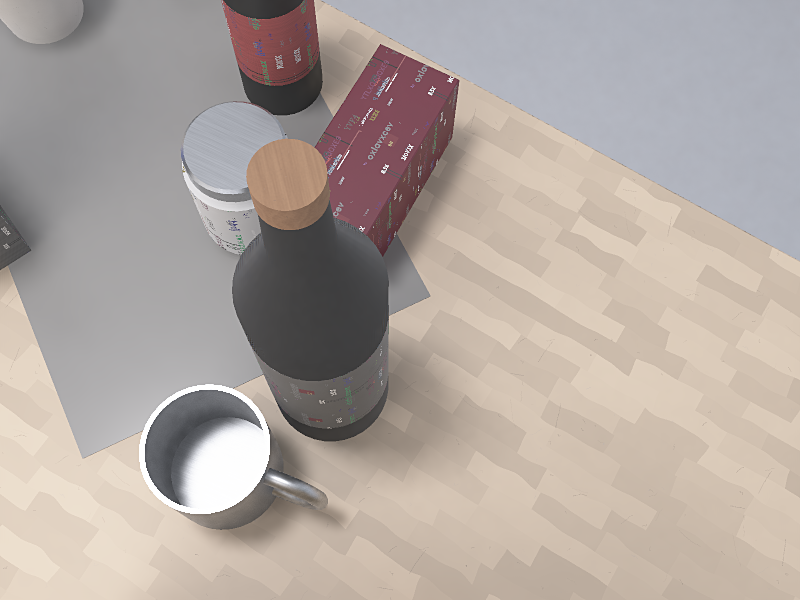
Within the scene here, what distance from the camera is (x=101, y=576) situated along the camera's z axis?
589 mm

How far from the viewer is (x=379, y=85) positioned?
0.62m

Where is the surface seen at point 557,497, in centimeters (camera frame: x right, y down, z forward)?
(10.2, 12.8, 60.9)

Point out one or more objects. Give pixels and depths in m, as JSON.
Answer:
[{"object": "mug", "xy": [217, 459], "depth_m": 0.611}, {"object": "box", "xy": [387, 142], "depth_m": 0.608}]

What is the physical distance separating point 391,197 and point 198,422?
19.2 cm

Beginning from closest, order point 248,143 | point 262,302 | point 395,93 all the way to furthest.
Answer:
point 262,302 < point 248,143 < point 395,93

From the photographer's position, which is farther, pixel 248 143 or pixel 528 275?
pixel 528 275

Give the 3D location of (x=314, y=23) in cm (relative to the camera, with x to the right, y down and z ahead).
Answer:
(-5.8, -18.7, 63.8)

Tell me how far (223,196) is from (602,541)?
32.2 cm

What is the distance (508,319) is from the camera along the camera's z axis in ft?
2.13

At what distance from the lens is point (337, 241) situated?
0.41 meters

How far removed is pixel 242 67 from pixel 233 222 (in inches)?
5.01

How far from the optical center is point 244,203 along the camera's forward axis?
1.929 feet

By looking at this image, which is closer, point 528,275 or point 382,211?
point 382,211

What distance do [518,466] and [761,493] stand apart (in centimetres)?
15.8

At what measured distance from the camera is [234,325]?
2.118 feet

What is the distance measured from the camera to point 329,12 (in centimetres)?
73.6

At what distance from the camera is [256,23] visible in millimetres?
599
